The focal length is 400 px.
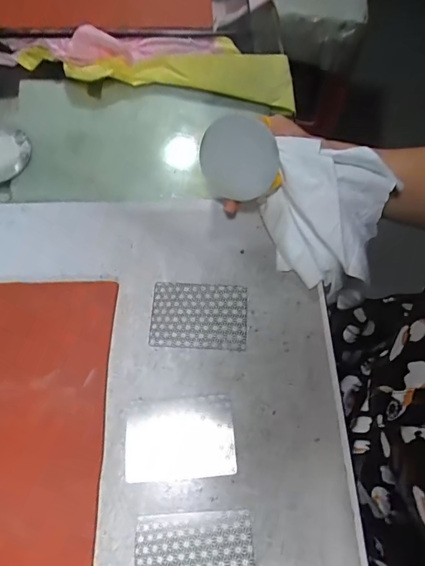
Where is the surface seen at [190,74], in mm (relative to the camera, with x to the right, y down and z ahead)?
(-26, -248, 482)

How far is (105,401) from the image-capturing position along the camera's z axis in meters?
0.341

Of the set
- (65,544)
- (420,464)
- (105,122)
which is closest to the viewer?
(420,464)

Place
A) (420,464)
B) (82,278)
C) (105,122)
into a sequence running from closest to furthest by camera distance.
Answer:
(420,464) → (82,278) → (105,122)

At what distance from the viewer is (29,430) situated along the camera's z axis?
329 mm

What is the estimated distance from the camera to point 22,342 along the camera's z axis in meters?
0.348

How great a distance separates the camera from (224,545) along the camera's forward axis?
30.3 cm

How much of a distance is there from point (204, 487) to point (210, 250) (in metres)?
0.210

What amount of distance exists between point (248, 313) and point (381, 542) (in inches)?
9.80

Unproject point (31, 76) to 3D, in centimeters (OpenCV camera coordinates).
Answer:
(-22.7, -25.9, 50.7)

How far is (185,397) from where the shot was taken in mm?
344

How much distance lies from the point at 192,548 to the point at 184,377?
126 mm

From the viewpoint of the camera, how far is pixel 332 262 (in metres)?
0.391

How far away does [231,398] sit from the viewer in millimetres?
344

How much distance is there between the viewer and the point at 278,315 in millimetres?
376

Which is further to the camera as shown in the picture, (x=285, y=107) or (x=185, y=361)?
(x=285, y=107)

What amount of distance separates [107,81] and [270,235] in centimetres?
29.5

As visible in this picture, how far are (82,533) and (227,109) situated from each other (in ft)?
1.502

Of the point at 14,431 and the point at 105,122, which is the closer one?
the point at 14,431

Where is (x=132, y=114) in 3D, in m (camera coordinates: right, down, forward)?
(-0.097, -0.203, 0.488)

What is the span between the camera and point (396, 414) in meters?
0.255

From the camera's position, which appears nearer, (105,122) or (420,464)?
(420,464)

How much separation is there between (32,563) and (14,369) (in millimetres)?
144
